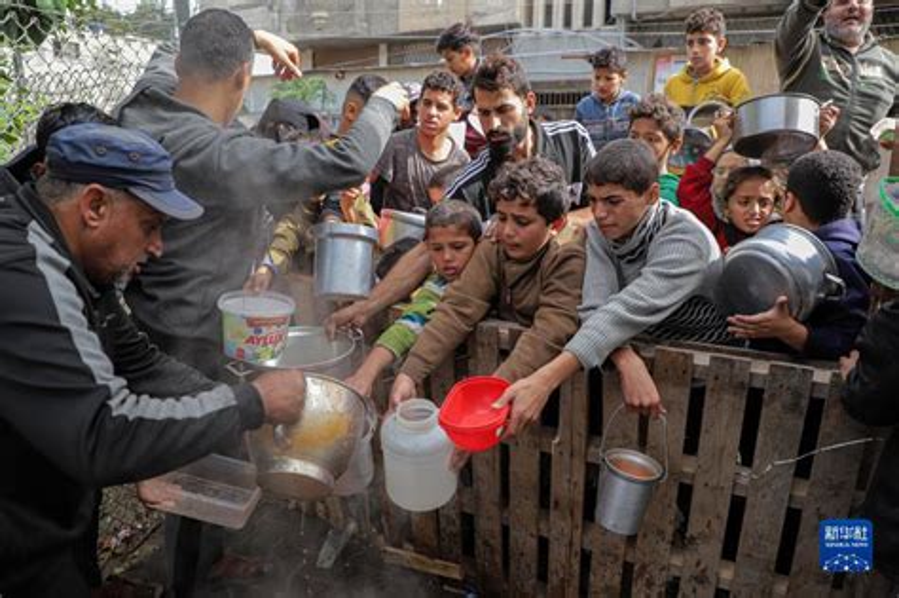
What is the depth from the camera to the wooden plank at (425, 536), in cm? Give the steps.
Opposite edges: (426, 512), (429, 555)
True size across the view ≈ 22.9 cm
Size in pixels = sqrt((429 - 426)^2 + (555 - 512)^2) = 43 px
Focal length ≈ 610 px
Depth = focal length * true size / size in pixels = 610 * 22.9 / 43 = 324.9 cm
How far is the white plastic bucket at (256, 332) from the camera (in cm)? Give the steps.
Opposite edges: (219, 309), (295, 309)
True size across the view ≈ 29.7 cm
Size in pixels = 295 - 219 = 76 px
Depth = focal length * true size / size in pixels = 610 * 29.7 / 76 = 238.4 cm
